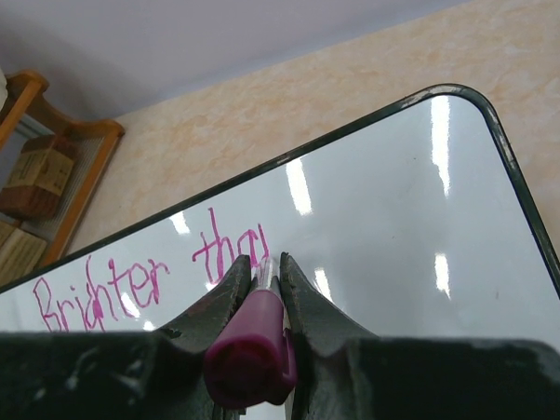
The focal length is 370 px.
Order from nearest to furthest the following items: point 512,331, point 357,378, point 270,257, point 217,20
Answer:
point 357,378 < point 512,331 < point 270,257 < point 217,20

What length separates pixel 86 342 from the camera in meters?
0.033

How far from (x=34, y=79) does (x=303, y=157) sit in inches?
23.86

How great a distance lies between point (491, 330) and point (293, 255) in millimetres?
107

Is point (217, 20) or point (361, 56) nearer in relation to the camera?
point (361, 56)

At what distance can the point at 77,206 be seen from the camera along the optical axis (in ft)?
2.052

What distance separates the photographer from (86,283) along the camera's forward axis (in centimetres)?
27.2

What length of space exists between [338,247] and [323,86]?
1.206 feet

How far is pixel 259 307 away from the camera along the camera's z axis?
0.279 ft

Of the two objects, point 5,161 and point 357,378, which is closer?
point 357,378

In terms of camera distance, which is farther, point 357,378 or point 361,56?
point 361,56

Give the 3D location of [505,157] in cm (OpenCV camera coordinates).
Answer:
(10.7, -2.5, 17.2)

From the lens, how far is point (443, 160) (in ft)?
0.595

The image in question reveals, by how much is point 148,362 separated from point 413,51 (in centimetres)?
51.9

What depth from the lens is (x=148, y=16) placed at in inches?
21.96

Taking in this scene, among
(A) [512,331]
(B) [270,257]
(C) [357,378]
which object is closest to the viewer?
(C) [357,378]

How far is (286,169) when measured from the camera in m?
0.208

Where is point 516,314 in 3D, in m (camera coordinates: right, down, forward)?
(0.114, 0.050, 0.174)

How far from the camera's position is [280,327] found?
79mm

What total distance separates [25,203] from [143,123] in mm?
246

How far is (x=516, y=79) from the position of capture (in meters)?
0.384

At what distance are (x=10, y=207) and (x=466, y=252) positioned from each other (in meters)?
0.717

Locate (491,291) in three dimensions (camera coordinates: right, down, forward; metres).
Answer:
(0.104, 0.040, 0.177)
